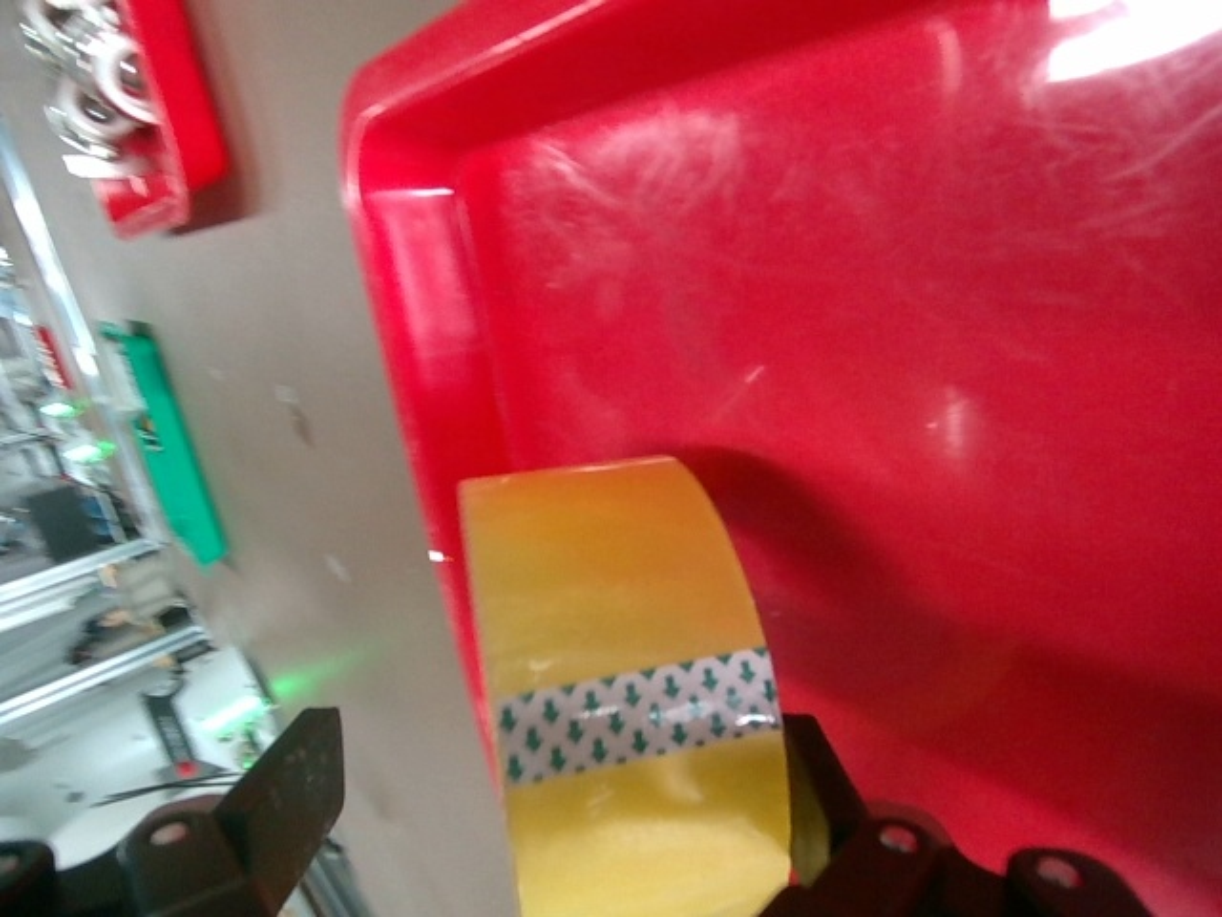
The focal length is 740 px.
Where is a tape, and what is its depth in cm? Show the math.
Pixel: (611, 612)
Edge pixels: (493, 716), (772, 673)
Size in the image = √((772 - 493)² + (716 - 673)²) = 282 px
True size ≈ 4.9 cm
Distance = focal length · true size / size in the image = 740 · 4.9 / 282 = 12.9 cm
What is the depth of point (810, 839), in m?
0.122
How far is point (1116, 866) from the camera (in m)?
0.140
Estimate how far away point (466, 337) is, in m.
0.253
